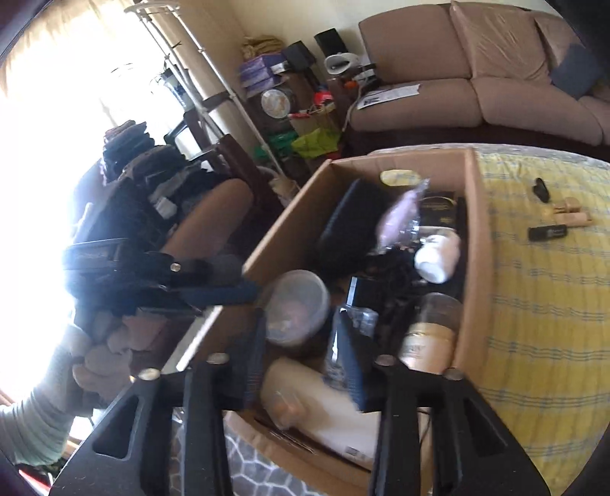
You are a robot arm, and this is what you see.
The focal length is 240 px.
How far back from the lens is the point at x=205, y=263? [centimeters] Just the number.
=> 12.3
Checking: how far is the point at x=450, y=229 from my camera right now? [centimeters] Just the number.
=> 21.6
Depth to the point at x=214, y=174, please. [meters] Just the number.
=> 0.836
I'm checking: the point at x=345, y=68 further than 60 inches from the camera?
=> No.
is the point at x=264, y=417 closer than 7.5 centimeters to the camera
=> No.
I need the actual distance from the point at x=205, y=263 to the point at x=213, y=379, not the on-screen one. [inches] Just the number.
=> 2.8
